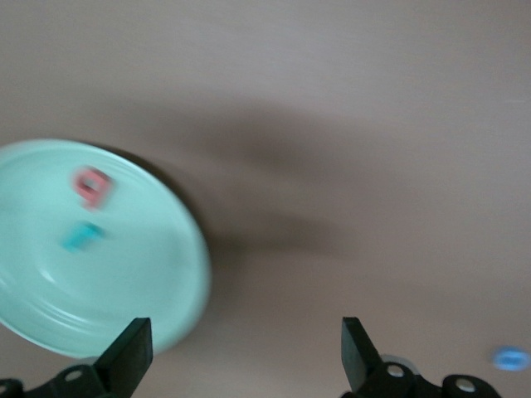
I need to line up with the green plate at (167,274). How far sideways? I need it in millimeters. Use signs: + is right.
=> -78
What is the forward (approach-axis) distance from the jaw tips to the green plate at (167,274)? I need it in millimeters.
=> 117
